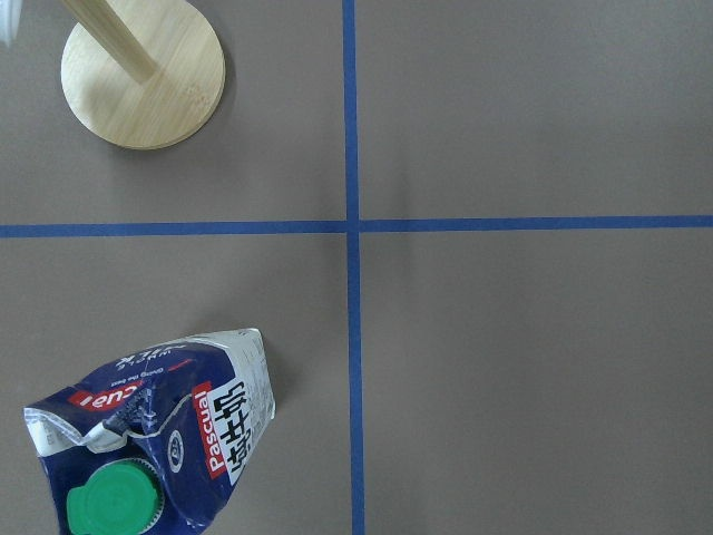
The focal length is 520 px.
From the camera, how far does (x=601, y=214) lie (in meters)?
0.421

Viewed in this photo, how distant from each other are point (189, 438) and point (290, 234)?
0.204m

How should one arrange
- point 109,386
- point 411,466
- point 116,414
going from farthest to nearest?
1. point 411,466
2. point 109,386
3. point 116,414

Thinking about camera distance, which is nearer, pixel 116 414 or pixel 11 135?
pixel 116 414

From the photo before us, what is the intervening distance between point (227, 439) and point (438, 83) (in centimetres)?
31.5

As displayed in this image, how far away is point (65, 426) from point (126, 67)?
0.279 metres

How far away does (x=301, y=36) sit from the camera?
421 mm

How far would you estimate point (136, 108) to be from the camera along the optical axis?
0.402 metres

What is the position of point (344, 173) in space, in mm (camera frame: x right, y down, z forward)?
(-9, -78, 417)

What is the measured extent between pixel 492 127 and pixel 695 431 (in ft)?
0.969

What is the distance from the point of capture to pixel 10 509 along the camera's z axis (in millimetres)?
399

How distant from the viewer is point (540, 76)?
0.424m

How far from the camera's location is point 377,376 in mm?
411

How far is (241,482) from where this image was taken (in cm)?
40.5

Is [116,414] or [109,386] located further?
[109,386]

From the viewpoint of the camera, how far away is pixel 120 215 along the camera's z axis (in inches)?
16.16

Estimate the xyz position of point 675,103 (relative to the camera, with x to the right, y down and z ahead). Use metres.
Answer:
(0.264, -0.138, 0.426)

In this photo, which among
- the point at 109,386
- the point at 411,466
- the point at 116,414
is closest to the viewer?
the point at 116,414

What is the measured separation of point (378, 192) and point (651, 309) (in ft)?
0.789

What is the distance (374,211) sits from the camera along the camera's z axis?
1.365 feet

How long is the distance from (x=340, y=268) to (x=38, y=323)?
0.791ft

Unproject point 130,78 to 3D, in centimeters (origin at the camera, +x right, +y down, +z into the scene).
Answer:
(-17.6, -14.9, 40.3)

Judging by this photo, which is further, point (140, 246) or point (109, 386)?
point (140, 246)
